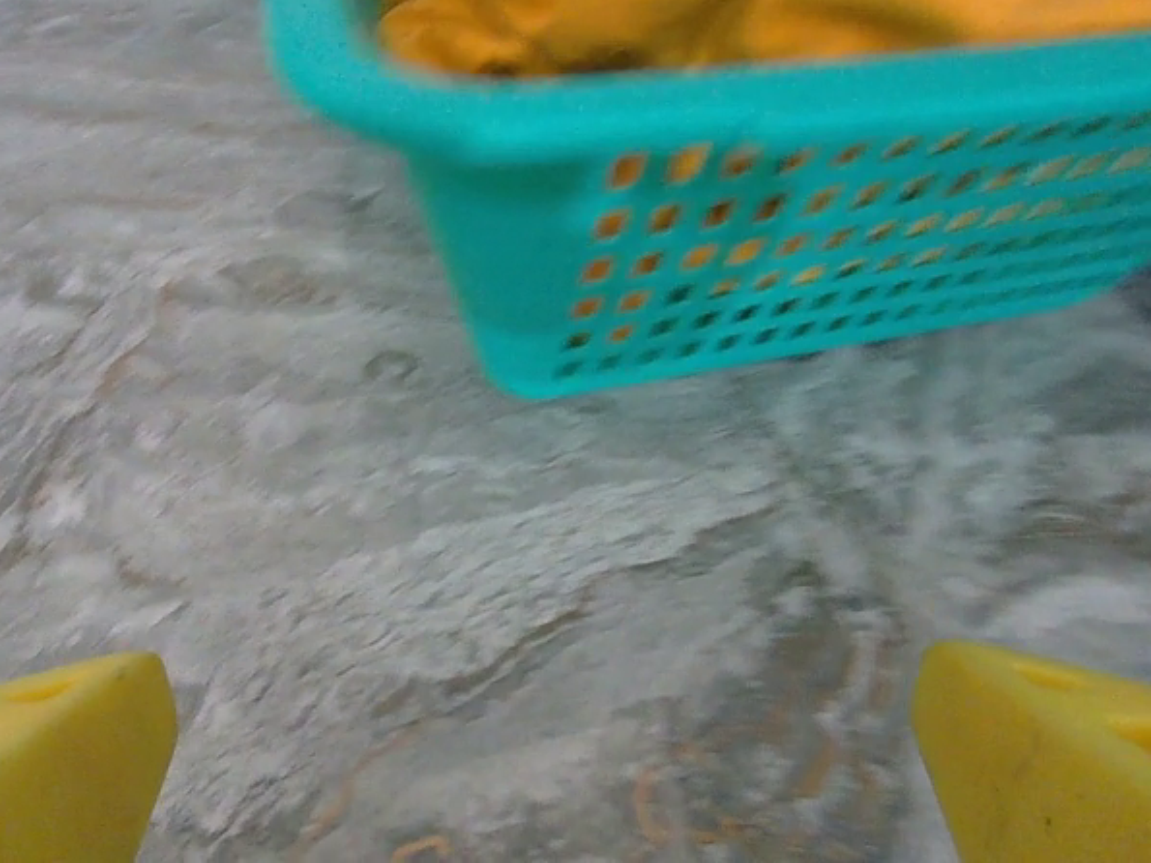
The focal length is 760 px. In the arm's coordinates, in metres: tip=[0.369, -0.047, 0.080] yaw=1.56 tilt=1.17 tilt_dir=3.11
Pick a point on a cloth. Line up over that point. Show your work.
Cloth: pixel (478, 2)
Where the gripper would land: (532, 815)
Offset right in the picture ≈ -0.014 m
Offset up in the picture ≈ 0.175 m
Picture right, in the arm's axes = (cos(yaw), sin(yaw)) = (cos(1.56), sin(1.56)) = (0.011, 1.000)
Picture up, in the arm's axes = (-sin(yaw), cos(yaw)) = (-1.000, 0.011)
Move = offset right * picture right + offset up * picture up = -0.014 * (0.011, 1.000) + 0.175 * (-1.000, 0.011) = (-0.175, -0.012) m
New position = tip + move = (0.369, -0.047) + (-0.175, -0.012) = (0.194, -0.059) m
Length of the move = sqrt((-0.175)^2 + (-0.012)^2) = 0.175 m
Lined up before moving (within 0.02 m)? 0.175 >= 0.02, so no
